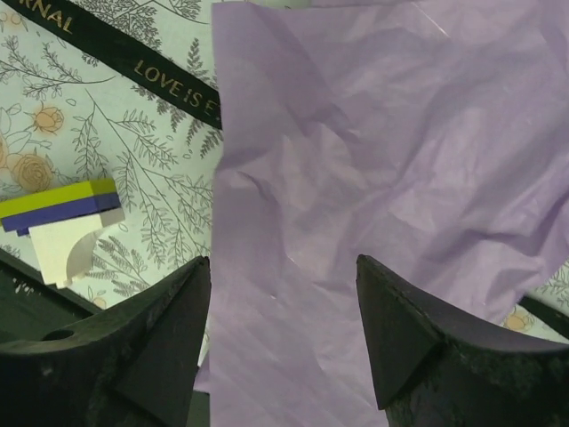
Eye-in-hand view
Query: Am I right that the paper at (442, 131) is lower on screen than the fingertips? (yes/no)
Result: No.
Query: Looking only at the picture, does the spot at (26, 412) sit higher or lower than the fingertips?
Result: Lower.
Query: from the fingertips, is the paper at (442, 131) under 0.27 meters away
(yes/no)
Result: Yes.
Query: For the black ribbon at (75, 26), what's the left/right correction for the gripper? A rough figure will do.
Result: 0.14 meters to the left.
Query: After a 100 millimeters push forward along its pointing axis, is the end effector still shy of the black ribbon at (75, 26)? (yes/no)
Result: Yes.
